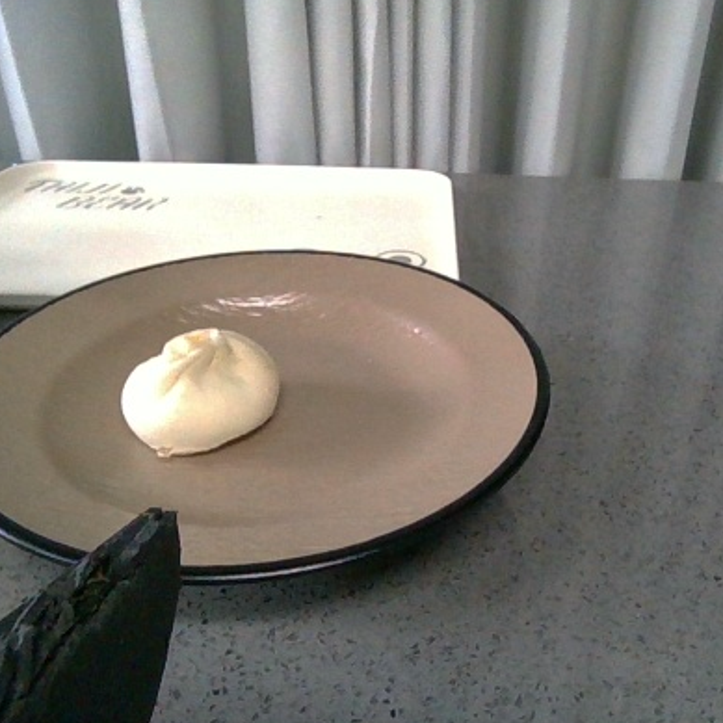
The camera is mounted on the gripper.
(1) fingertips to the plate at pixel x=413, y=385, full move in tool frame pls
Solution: 0.005m left, then 0.100m down, then 0.200m forward
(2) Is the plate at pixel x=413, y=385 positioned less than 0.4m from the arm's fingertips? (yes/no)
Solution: yes
